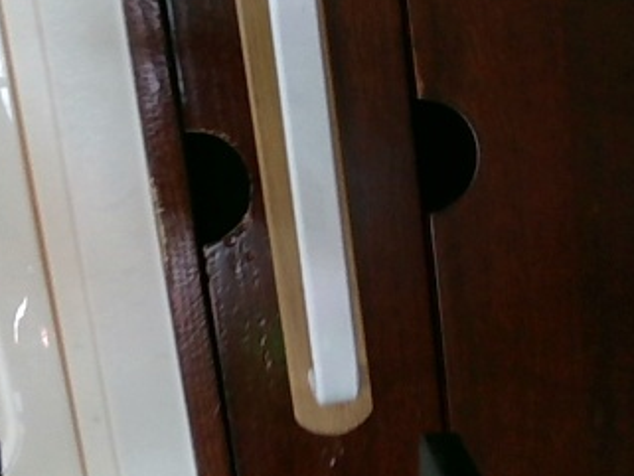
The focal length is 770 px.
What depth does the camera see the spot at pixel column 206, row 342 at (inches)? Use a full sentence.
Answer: From the viewpoint of this photo, the spot at pixel column 206, row 342 is 11.0 inches away.
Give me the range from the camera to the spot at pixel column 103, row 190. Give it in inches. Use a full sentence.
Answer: Relative to the camera, the spot at pixel column 103, row 190 sits at a depth of 10.3 inches.
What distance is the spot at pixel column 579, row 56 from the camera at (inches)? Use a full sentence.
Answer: The spot at pixel column 579, row 56 appears at a camera distance of 10.8 inches.
